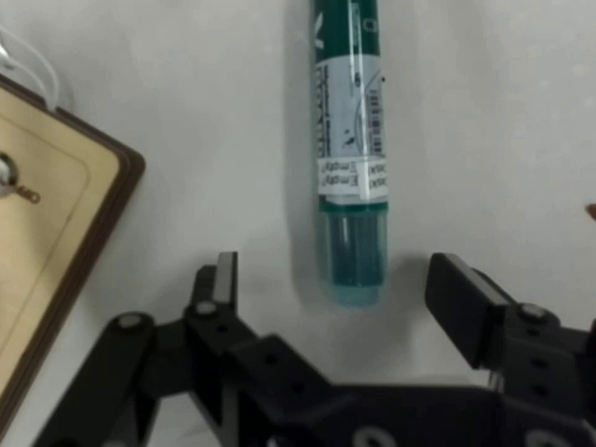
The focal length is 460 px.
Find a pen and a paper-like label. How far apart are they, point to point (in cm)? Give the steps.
Pen: at (347, 31), depth ≈ 14.3 cm
Paper-like label: at (340, 112), depth ≈ 14.6 cm
Difference in the image plane ≈ 2.4 cm
Depth difference = 14.6 - 14.3 = 0.3 cm
Distance = sqrt(difference in the image plane^2 + depth difference^2) = sqrt(2.4^2 + 0.3^2) = 2.4 cm
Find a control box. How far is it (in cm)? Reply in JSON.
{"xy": [24, 260], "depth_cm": 14.8}
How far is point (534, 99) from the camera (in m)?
0.162
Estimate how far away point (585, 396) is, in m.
0.116
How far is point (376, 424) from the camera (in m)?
0.075
